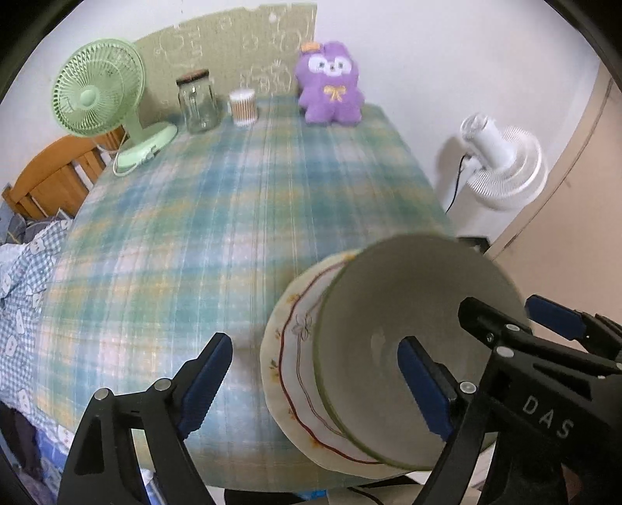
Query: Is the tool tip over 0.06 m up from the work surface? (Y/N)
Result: Y
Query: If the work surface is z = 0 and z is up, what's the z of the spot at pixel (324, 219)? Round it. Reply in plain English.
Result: Its height is 0.00 m.
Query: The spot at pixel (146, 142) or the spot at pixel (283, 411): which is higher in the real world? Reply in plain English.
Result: It's the spot at pixel (283, 411).
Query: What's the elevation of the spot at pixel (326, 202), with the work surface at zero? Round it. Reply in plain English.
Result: It's 0.00 m up.
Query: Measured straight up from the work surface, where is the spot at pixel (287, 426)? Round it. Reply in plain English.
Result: It's 0.04 m up.
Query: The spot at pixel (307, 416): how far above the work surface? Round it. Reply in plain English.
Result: It's 0.05 m up.
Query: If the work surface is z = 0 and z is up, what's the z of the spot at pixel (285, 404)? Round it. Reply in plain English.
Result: It's 0.05 m up.
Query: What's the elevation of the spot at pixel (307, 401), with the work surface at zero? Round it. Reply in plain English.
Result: It's 0.05 m up.
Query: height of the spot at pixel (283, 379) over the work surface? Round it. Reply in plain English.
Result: Its height is 0.05 m.
